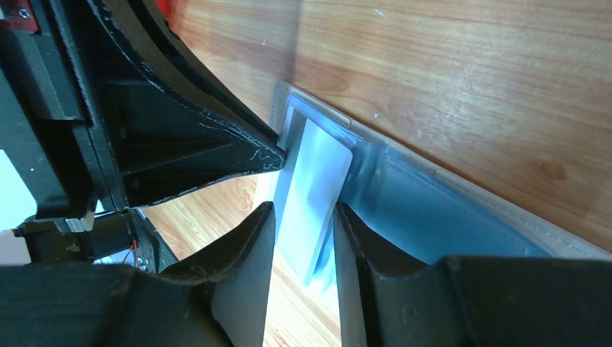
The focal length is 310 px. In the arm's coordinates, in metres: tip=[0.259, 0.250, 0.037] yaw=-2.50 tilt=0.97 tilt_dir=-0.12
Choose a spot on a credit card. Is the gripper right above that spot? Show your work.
Credit card: pixel (314, 181)
Going straight down, the gripper lands at: (314, 200)
Gap right in the picture ~ -0.001 m
Gap up in the picture ~ 0.011 m
Picture right, in the arm's axes = (cos(yaw), sin(yaw)) = (cos(-2.50), sin(-2.50)) = (-0.801, -0.598)
Picture up, in the arm's axes = (-sin(yaw), cos(yaw)) = (0.598, -0.801)
Move = gap right * picture right + gap up * picture up = -0.001 * (-0.801, -0.598) + 0.011 * (0.598, -0.801) = (0.007, -0.008) m
Goal = tip + move = (0.259, 0.250) + (0.007, -0.008) = (0.266, 0.242) m
Distance to move = sqrt(0.007**2 + (-0.008)**2) = 0.011 m
Lined up (within 0.02 m)? 0.011 < 0.02, so yes
